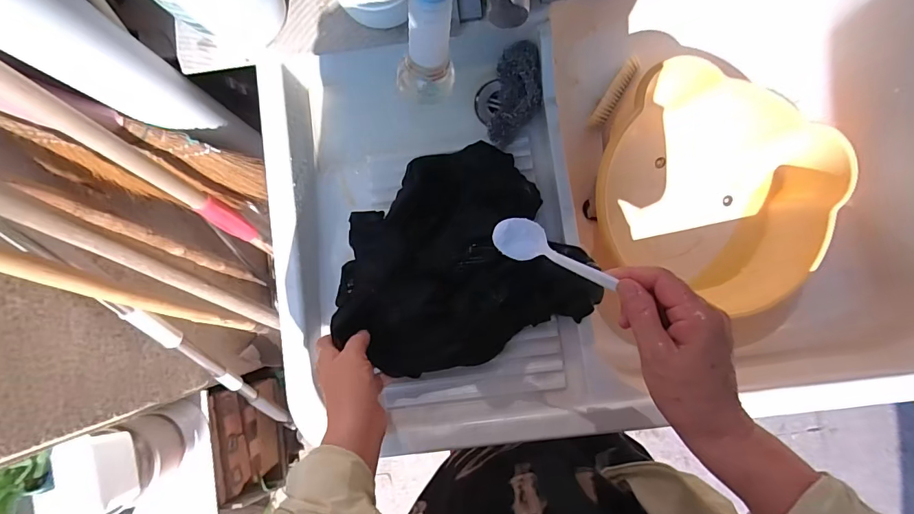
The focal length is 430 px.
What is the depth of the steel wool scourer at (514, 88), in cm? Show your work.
Edges: (522, 40), (505, 148)
True size across the view ≈ 13.7 cm
Size in pixels = sqrt((522 - 505)^2 + (148 - 40)^2) = 109 px
Distance = focal length * true size / size in pixels = 430 * 13.7 / 109 = 54.0 cm
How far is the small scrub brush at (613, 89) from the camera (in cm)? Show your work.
Edges: (636, 57), (591, 127)
True size across the view ≈ 12.6 cm
Size in pixels = sqrt((636 - 591)^2 + (127 - 57)^2) = 83 px
Distance = focal length * true size / size in pixels = 430 * 12.6 / 83 = 65.3 cm
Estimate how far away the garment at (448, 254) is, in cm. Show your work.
Edges: (330, 326), (602, 291)
True size across the view ≈ 32.4 cm
Size in pixels = sqrt((602 - 330)^2 + (326 - 291)^2) = 274 px
Distance = focal length * true size / size in pixels = 430 * 32.4 / 274 = 50.8 cm
